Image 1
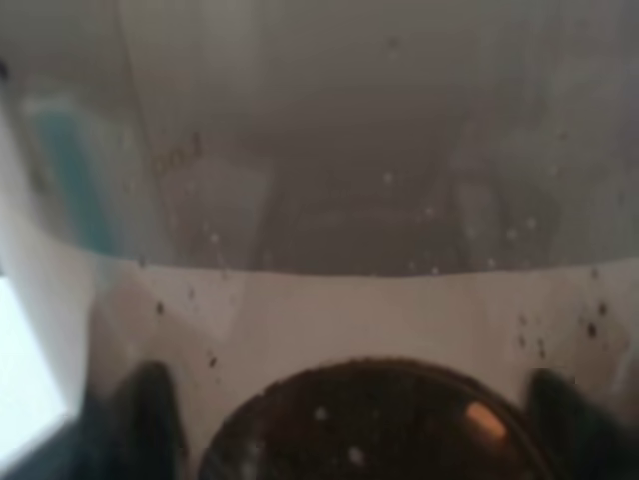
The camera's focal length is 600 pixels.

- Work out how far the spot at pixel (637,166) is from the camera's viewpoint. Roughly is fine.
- Around 30 cm.
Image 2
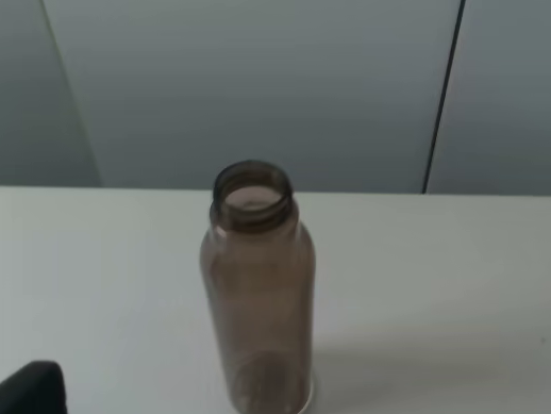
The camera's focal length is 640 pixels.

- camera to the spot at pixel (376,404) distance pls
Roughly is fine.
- Around 46 cm.
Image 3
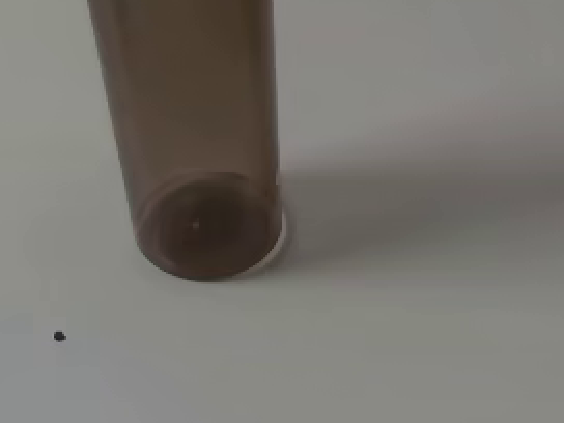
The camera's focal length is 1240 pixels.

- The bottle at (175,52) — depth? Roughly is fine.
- Around 41 cm.
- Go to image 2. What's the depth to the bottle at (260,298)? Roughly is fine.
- Around 34 cm.
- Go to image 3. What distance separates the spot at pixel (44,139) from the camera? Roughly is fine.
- Around 56 cm.
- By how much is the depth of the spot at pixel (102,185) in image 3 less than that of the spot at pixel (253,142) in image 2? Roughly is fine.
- 21 cm.
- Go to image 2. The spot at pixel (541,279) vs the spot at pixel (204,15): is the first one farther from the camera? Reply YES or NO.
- NO.
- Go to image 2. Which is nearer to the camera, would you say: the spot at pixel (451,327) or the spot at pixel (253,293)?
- The spot at pixel (253,293).
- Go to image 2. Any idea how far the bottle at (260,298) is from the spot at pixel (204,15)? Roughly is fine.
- Around 38 cm.
